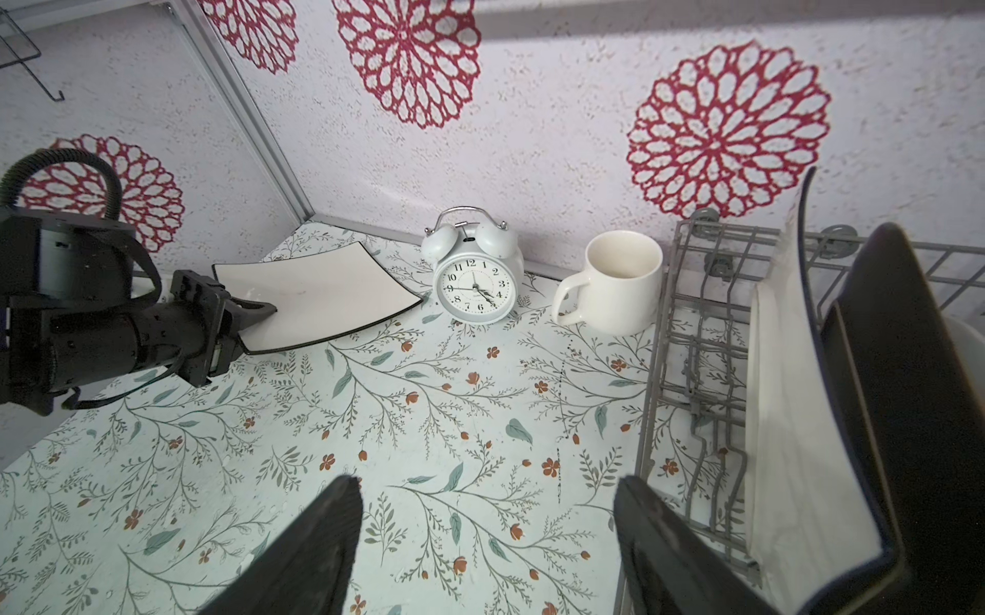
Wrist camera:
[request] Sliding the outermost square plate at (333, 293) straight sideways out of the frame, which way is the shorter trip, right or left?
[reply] Left
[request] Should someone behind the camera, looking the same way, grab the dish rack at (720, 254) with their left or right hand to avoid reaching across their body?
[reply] Right
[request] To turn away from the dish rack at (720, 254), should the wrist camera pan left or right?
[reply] Left
